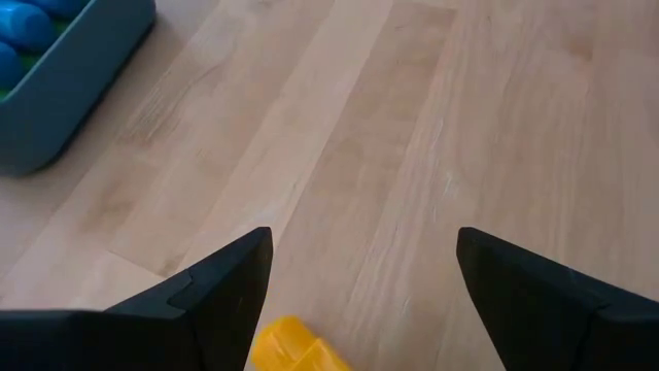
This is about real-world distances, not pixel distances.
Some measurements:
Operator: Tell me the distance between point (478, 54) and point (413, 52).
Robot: That's roughly 44 millimeters.
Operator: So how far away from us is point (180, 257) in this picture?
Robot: Roughly 185 millimeters from the viewpoint.
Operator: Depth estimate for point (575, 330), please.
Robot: 61 millimeters or so.
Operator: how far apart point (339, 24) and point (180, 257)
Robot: It comes to 199 millimeters.
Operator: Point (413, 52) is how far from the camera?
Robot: 235 millimeters, roughly.
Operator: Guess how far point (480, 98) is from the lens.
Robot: Its depth is about 212 millimeters.
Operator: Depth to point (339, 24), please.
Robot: It's about 254 millimeters away.
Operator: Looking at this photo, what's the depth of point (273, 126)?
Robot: It's 218 millimeters away.
